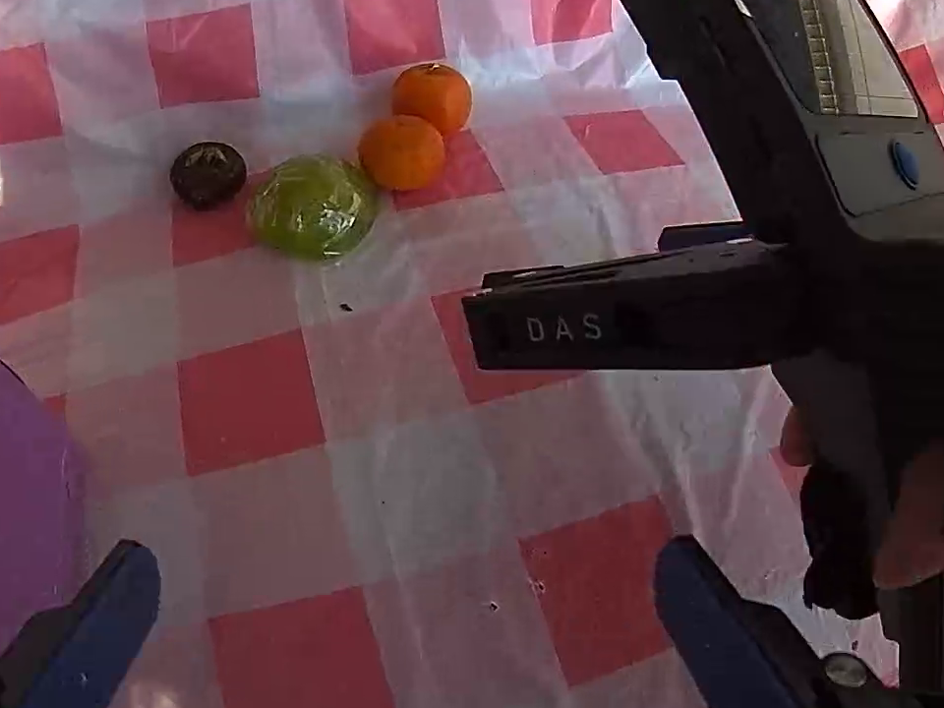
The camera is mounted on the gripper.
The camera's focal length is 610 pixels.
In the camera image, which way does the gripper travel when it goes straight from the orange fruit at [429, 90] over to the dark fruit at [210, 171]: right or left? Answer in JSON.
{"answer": "left"}
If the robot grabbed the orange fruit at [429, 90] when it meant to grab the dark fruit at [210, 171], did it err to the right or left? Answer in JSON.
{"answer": "right"}
